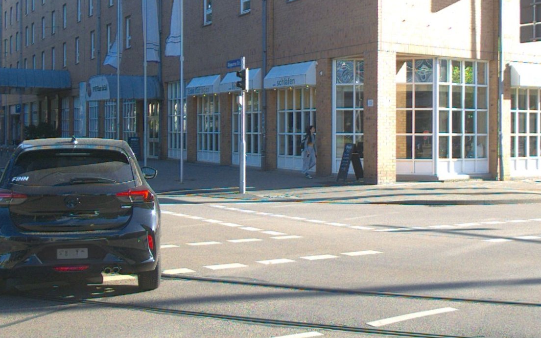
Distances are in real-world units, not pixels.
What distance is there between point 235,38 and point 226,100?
257 cm

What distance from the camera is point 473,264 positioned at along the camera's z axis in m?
9.55

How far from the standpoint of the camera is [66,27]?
58.5 metres

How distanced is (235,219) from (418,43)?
11.8 meters

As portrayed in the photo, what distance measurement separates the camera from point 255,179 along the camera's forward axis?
26424mm

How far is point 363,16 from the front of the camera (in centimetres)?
2441

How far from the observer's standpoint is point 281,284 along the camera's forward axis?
8.39m

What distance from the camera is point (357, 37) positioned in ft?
80.9

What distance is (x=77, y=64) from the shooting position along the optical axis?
56.3 metres

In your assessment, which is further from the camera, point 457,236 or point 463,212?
point 463,212

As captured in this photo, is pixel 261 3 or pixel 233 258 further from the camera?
pixel 261 3

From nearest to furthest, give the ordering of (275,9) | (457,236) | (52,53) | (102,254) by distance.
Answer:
(102,254)
(457,236)
(275,9)
(52,53)

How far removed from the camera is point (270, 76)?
96.2ft

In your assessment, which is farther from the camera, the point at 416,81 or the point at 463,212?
the point at 416,81

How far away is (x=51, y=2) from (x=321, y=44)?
138ft

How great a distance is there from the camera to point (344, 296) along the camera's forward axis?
7.73 metres

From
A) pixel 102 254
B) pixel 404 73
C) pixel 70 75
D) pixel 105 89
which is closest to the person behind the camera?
pixel 102 254

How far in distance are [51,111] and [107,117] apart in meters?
15.9

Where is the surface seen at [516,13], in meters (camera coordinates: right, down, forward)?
(8.51, -5.11, 27.20)

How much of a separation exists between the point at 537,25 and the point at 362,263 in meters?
16.3

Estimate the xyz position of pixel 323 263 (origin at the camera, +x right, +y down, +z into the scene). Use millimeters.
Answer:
(649, 1095, 9755)

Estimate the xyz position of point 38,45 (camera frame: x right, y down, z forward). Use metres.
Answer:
(-20.08, -10.13, 67.88)

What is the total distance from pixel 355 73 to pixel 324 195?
620 cm
